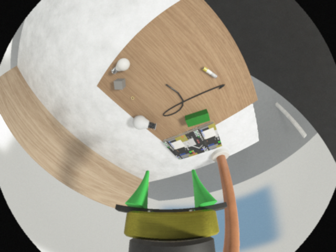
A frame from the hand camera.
Check which of the battery at (210, 72) and the bulb at (142, 123) is farther from the camera. -> The bulb.
Of the block at (197, 118) and the book at (194, 139), which has the smaller depth? -> The block.
point (257, 93) further than 60 cm from cam -> Yes.
